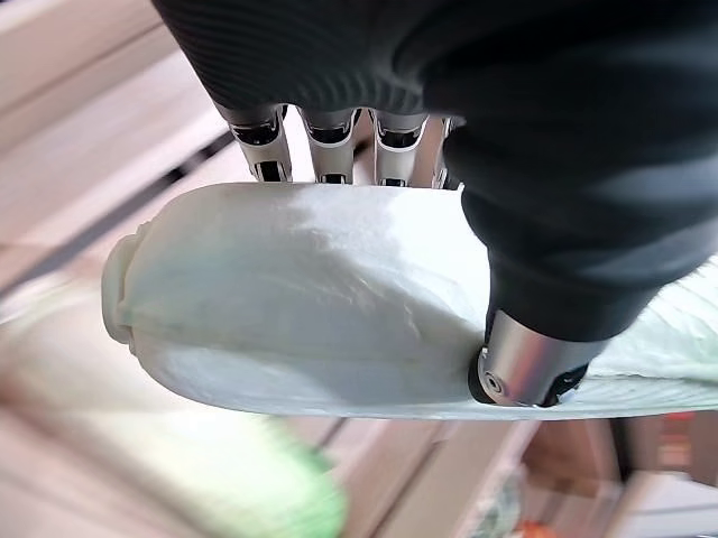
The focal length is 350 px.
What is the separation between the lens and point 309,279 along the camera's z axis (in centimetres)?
11.2

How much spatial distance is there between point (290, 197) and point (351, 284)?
0.038 m

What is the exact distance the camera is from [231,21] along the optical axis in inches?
2.33

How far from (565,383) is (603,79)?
0.069 meters

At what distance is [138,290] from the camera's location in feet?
0.364

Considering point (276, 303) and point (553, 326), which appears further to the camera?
point (276, 303)

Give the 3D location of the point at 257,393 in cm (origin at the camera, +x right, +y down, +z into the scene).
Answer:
(-3.5, 3.3, 11.2)

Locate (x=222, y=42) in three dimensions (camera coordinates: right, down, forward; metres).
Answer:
(-0.026, -0.046, 0.065)

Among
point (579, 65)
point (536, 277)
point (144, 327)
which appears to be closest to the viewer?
point (579, 65)

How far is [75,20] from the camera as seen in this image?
20.9cm

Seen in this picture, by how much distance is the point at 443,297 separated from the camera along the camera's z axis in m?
0.110

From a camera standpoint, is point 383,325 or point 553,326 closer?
point 553,326

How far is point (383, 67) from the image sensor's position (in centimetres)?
6.2

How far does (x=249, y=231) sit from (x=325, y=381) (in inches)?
2.15

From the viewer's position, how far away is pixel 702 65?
39mm

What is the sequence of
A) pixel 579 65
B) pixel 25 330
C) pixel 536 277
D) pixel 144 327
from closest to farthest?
1. pixel 579 65
2. pixel 536 277
3. pixel 144 327
4. pixel 25 330

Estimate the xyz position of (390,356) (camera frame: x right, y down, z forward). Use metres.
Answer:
(0.008, 0.021, 0.110)

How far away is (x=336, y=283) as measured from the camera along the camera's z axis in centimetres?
11.2

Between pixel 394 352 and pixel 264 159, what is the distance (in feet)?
0.281

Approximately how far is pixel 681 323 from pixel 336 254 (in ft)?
0.388

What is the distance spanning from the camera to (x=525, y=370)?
87 mm

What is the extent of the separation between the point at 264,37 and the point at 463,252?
79mm

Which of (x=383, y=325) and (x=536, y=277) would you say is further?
(x=383, y=325)
